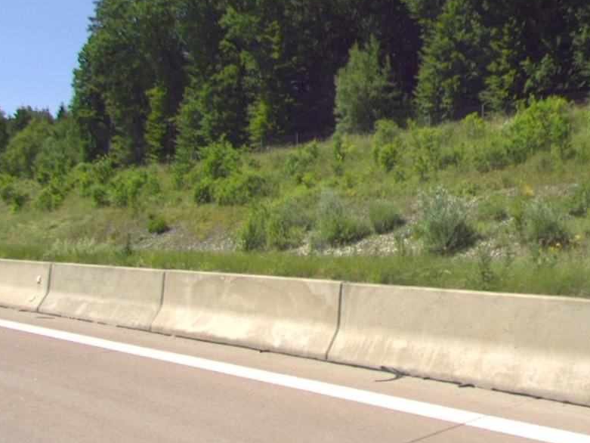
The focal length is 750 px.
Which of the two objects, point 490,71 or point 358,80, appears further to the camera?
point 358,80

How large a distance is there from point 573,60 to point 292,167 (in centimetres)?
2376

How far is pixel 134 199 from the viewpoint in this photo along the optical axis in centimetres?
6639

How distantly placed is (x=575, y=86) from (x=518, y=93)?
15.4 ft

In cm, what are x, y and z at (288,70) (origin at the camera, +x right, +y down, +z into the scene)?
(-46, -1481, 7685)

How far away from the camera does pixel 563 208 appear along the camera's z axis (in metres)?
36.0

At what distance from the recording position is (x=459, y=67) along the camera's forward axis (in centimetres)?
6429

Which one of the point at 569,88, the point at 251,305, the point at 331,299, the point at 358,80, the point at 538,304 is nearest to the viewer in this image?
the point at 538,304

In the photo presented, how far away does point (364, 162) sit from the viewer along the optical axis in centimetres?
5644

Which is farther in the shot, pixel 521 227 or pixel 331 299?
pixel 521 227

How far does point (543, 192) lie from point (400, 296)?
112ft

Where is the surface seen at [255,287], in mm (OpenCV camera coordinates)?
(-442, 775, 9210)

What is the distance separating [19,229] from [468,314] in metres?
75.3

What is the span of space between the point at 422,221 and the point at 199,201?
2556 centimetres

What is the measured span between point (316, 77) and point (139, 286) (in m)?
69.5

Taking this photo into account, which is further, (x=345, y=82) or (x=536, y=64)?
(x=345, y=82)

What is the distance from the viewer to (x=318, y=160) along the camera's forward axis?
62176mm

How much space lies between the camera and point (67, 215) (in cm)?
7664

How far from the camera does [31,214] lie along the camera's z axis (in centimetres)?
8357

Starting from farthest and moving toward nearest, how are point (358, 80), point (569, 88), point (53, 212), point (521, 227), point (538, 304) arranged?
1. point (53, 212)
2. point (358, 80)
3. point (569, 88)
4. point (521, 227)
5. point (538, 304)

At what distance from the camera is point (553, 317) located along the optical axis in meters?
6.13

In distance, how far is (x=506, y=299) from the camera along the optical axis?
6.56 meters

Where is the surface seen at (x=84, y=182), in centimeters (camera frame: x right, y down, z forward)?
(-2160, -402, 8241)
